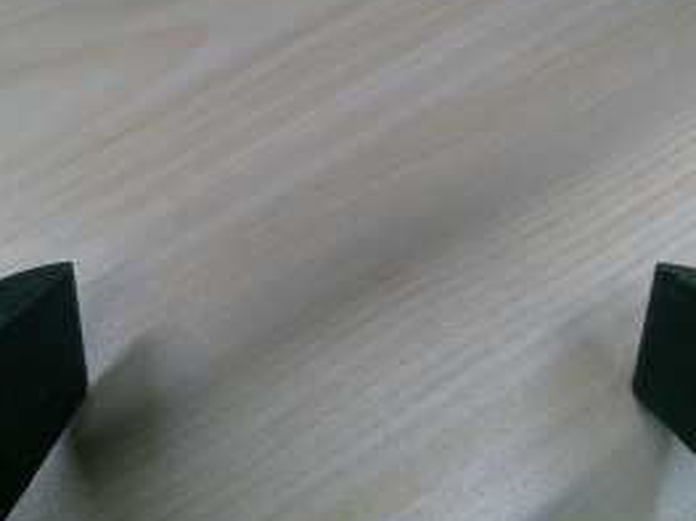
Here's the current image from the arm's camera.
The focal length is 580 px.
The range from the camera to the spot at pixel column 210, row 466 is 12 centimetres.
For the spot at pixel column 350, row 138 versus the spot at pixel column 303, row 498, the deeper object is the spot at pixel column 350, row 138.
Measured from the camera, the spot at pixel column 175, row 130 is 16 centimetres away.
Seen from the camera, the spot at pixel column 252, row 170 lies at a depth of 15 centimetres.
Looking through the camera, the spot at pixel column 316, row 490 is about 12 centimetres away.
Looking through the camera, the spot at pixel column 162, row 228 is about 15 centimetres away.
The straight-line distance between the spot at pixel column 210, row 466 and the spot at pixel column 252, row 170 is 8 centimetres.
